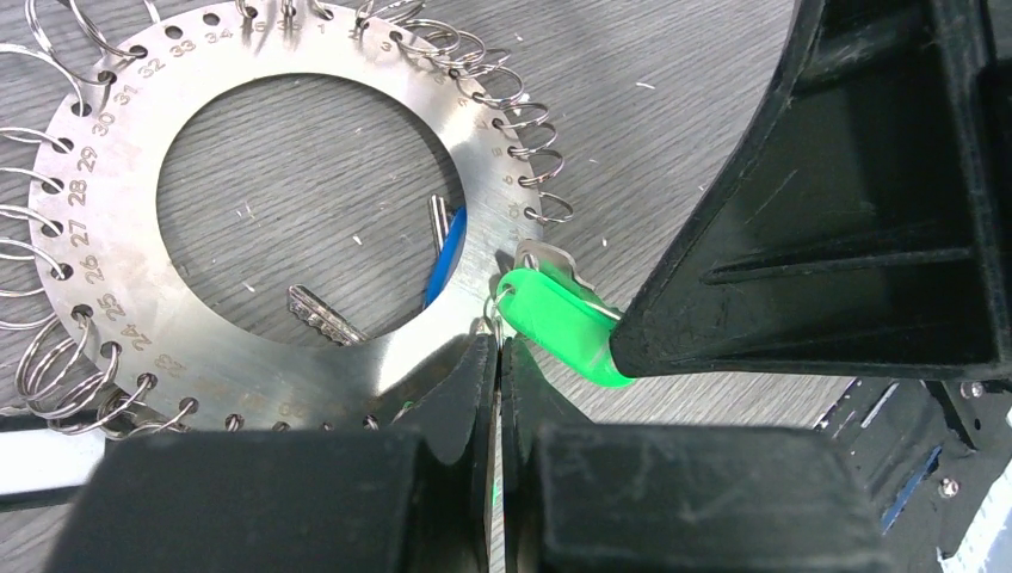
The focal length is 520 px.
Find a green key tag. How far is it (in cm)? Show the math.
Location: (542, 309)
Endpoints: (500, 282), (612, 357)
Size in pixels = sqrt((612 - 500)**2 + (357 - 282)**2) = 135 px
Physical size ~ 3.8 cm
Depth = focal length * physical size / size in pixels = 520 * 3.8 / 135 = 14.6 cm
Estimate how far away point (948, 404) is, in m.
0.273
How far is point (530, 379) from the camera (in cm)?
10.9
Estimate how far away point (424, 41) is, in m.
0.178
